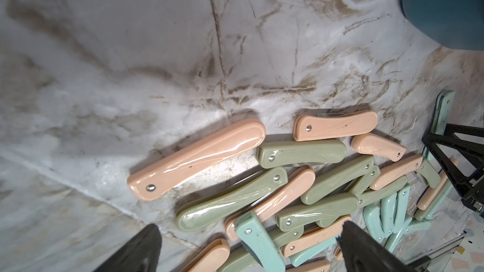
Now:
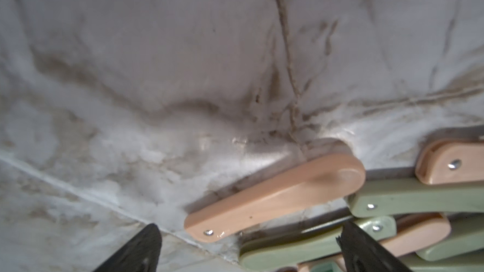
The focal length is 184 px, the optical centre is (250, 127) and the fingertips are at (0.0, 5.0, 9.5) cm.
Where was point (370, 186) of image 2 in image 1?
[269, 143]
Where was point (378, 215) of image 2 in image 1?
[276, 166]
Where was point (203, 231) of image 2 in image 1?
[146, 186]
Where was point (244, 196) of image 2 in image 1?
[185, 151]
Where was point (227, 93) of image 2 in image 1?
[179, 66]
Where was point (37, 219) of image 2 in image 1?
out of view
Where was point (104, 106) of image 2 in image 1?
[70, 59]
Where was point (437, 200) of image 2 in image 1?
[304, 153]
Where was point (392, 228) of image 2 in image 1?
[285, 177]
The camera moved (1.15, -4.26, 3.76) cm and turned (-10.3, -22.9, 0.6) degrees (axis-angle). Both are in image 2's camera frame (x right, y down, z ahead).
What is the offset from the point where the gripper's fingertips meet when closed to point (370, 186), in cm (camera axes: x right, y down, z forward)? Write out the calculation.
In image 1: (269, 143)
Lens distortion: small
With the camera's turn undone = (269, 143) rotated by (10.3, 22.9, -0.6) degrees = (351, 109)
Parallax in y = 109 - 186 = -77 px
Pixels from centre = 109 - 127 = -18 px
Depth = (focal length * move down - pixels from centre * move ahead) / parallax = (184 * (-4.26) - (-18) * 3.76) / (-77) = (-783.84 - (-67.68)) / (-77) = -716.16 / (-77) = 9.3 cm
Right of the camera ~ 6.1 cm
Down from the camera ~ 2.8 cm
Offset = (right, down, depth) - fingertips = (6.1, 2.8, 9.3) - (0.0, 5.0, 9.5) = (6.1, -2.2, -0.2) cm
Would closing now pinch that exact spot? no
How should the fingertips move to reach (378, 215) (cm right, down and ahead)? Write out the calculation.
In image 1: (276, 166)
Lens distortion: small
With the camera's turn undone = (276, 166) rotated by (10.3, 22.9, -0.6) degrees = (359, 134)
Parallax in y = 134 - 215 = -81 px
Pixels from centre = 134 - 127 = 7 px
Depth = (focal length * move down - pixels from centre * move ahead) / parallax = (184 * (-4.26) - 7 * 3.76) / (-81) = (-783.84 - 26.32) / (-81) = -810.16 / (-81) = 10.0 cm
Right of the camera ~ 7.0 cm
Down from the camera ~ 4.5 cm
Offset = (right, down, depth) - fingertips = (7.0, 4.5, 10.0) - (0.0, 5.0, 9.5) = (7.0, -0.5, 0.5) cm
Would closing now pinch that exact spot? no
